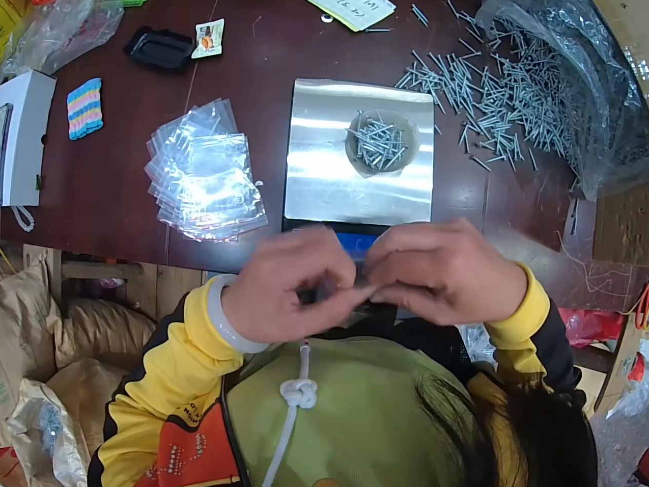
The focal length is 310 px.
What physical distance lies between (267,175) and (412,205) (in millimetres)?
170

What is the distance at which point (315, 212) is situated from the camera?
328mm

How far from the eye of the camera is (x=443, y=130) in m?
0.366

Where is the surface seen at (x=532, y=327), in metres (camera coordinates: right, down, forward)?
(0.169, 0.065, 0.206)

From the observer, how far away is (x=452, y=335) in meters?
0.452

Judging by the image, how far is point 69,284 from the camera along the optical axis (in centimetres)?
67.7

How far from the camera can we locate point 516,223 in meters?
0.380

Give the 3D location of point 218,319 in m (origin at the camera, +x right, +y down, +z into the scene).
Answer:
(-0.079, 0.056, 0.219)

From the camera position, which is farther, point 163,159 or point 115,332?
point 115,332

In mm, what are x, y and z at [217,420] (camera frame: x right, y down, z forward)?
(-79, 128, 192)

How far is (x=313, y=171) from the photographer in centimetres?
76.4

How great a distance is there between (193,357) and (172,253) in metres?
0.184

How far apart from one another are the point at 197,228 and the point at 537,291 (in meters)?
0.363

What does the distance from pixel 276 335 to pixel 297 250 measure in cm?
6.2

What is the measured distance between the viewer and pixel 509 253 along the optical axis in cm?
38.5

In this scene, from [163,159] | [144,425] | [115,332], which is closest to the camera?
[144,425]

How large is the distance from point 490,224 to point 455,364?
225 mm

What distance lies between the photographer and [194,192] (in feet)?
1.166

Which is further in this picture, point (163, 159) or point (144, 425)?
point (163, 159)

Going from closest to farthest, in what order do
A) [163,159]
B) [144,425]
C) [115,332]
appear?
1. [144,425]
2. [163,159]
3. [115,332]

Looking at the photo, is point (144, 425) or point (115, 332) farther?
point (115, 332)

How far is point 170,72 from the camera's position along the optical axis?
13.62 inches

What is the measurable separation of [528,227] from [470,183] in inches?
4.58
